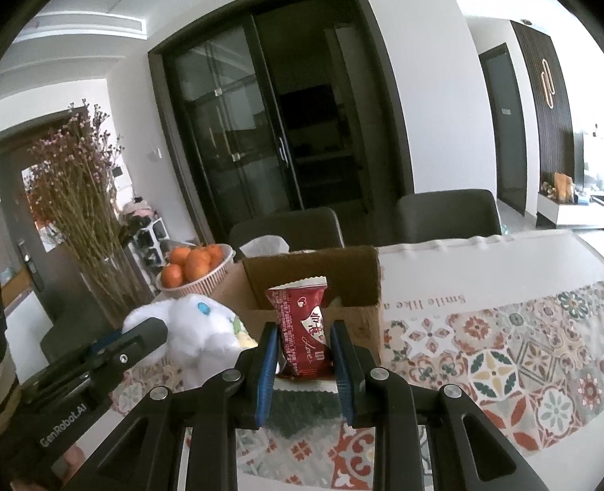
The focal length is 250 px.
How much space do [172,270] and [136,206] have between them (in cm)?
155.2

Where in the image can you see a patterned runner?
(518, 361)

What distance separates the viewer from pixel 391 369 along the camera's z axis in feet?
1.03

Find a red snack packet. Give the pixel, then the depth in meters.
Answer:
(302, 329), 0.109 meters

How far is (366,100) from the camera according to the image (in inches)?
53.49

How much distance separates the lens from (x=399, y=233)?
26.95 inches

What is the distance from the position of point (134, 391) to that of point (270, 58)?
183.3 cm

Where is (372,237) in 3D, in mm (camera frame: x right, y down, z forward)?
(525, -60, 1767)

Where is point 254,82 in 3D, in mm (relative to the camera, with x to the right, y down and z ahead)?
(-310, -1073, 1325)

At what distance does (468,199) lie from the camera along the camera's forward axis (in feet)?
2.09

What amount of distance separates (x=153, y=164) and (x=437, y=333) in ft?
6.66

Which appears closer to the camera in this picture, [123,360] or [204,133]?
[123,360]

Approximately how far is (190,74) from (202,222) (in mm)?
1182

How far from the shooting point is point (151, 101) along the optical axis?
4.463 ft

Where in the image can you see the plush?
(196,333)

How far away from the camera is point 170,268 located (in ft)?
1.90

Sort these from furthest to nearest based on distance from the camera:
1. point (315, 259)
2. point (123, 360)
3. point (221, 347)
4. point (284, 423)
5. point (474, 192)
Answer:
point (474, 192), point (315, 259), point (284, 423), point (221, 347), point (123, 360)

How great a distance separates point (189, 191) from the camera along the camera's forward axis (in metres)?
1.67

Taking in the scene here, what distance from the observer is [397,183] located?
5.095ft

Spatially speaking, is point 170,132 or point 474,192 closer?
point 474,192
